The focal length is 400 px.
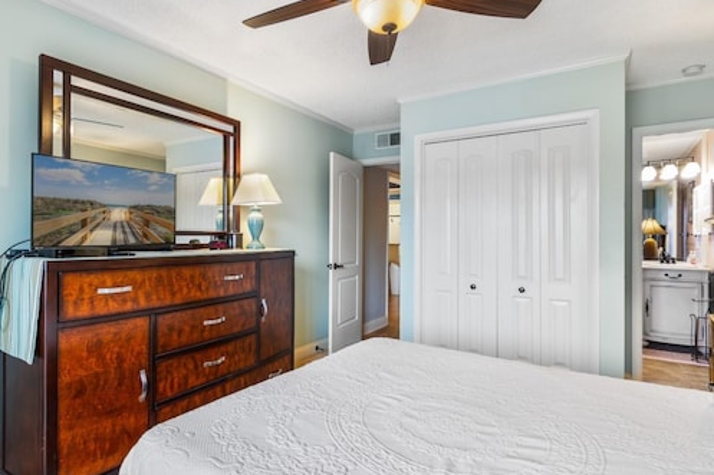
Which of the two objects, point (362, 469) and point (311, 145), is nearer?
point (362, 469)

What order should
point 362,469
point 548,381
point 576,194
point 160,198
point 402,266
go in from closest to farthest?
1. point 362,469
2. point 548,381
3. point 160,198
4. point 576,194
5. point 402,266

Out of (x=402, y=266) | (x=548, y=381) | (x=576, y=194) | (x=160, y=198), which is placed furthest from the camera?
(x=402, y=266)

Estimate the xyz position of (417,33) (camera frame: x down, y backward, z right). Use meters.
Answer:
(-1.29, -2.59, 0.37)

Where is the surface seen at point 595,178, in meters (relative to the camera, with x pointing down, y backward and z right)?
(-0.43, -3.08, 1.71)

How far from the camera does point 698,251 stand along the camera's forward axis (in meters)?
5.02

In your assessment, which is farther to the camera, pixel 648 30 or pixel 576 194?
pixel 576 194

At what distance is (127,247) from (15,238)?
0.52 meters

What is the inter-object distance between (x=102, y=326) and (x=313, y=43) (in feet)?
6.85

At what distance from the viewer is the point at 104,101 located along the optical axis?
2258 millimetres

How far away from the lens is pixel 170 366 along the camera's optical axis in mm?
2068

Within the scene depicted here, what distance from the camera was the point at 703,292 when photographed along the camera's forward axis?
441 cm

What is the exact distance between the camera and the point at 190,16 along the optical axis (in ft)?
7.41

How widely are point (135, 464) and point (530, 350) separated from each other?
2.97m

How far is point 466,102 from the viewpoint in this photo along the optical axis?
11.7 ft

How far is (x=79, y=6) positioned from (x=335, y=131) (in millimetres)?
2797

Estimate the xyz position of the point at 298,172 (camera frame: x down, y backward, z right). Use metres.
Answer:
(-0.65, -4.01, -0.60)

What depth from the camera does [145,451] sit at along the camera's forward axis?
1.10m

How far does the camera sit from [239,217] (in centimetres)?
327

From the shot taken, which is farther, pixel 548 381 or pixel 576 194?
pixel 576 194

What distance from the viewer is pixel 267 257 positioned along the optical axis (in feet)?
9.10

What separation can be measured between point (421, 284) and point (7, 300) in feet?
9.63

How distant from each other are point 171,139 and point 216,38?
734mm
